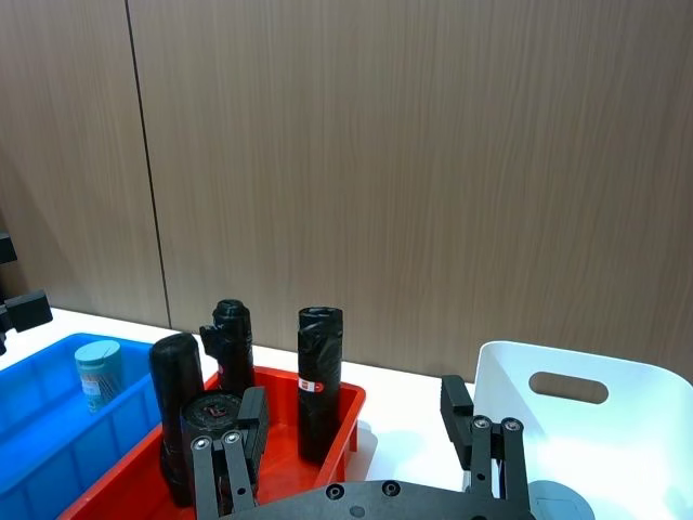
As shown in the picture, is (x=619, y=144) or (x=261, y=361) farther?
(x=261, y=361)

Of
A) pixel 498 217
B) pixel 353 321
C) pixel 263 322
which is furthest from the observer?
pixel 263 322

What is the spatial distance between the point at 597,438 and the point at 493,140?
0.359m

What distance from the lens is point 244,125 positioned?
0.597 m

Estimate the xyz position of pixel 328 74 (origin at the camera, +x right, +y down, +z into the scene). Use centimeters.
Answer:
(-2.0, -23.7, 54.1)

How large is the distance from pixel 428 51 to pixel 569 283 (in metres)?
0.331

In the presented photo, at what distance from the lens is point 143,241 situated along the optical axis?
2.336ft

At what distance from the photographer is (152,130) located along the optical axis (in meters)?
0.643

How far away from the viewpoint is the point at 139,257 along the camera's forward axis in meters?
0.726

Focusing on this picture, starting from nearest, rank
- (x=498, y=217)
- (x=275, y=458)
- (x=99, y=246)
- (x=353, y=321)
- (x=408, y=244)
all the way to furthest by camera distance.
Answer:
(x=275, y=458), (x=498, y=217), (x=408, y=244), (x=353, y=321), (x=99, y=246)

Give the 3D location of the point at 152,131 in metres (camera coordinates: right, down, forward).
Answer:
(-0.292, -0.196, 0.643)

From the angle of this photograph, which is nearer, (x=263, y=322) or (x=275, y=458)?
(x=275, y=458)

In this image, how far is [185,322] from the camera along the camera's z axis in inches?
29.06

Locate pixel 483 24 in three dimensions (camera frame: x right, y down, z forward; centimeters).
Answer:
(15.6, -26.5, 47.3)

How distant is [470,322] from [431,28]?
14.66 inches

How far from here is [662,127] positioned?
0.452 metres

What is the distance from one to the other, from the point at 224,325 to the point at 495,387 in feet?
1.025

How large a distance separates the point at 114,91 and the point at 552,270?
67.3 centimetres

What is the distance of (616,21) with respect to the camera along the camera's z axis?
1.433 ft

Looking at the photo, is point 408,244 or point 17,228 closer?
point 408,244

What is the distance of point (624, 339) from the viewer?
20.86 inches

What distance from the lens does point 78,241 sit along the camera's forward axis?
753mm

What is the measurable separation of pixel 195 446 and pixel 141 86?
0.638 metres
